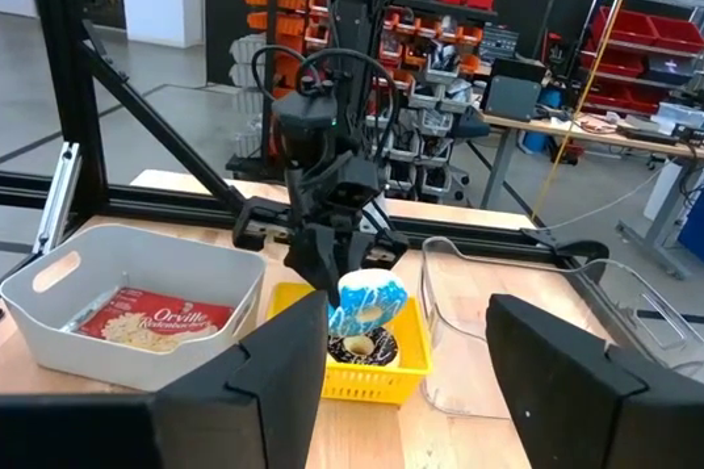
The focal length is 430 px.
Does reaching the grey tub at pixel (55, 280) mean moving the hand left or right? left
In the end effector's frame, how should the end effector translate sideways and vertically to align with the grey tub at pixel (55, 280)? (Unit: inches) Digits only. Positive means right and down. [-12.2, 5.1]
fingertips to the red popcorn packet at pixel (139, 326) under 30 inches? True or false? true
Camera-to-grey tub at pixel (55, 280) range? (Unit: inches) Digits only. 16.0
